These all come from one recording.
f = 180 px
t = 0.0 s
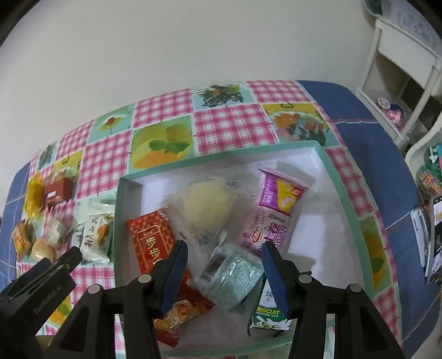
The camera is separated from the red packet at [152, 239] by 20 cm.
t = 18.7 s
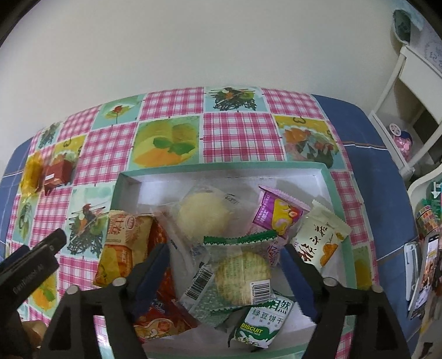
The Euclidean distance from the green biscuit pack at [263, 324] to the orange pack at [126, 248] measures 15 cm.
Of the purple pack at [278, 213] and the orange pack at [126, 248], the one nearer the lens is the orange pack.
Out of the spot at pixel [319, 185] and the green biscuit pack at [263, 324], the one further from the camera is the spot at pixel [319, 185].
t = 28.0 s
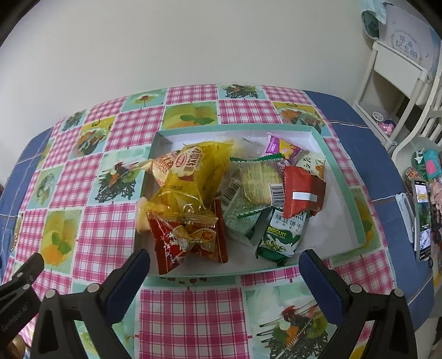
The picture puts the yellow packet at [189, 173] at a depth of 16 cm.
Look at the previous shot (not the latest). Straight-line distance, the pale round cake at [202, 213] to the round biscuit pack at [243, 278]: 7 cm.
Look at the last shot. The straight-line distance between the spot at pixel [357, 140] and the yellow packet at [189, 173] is 42 cm.
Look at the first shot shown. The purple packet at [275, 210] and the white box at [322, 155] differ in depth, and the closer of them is the purple packet.
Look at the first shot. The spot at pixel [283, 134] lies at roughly 28 cm from the camera.
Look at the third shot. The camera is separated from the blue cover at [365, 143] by 34 cm.
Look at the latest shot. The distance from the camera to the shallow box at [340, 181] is 24 cm.
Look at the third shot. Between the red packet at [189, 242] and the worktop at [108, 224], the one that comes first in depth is the red packet.
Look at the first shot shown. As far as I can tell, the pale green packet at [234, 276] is 15 cm from the camera.
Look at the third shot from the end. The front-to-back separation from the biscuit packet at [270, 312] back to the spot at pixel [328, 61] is 20 cm.
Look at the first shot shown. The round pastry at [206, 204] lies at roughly 18 cm from the camera.
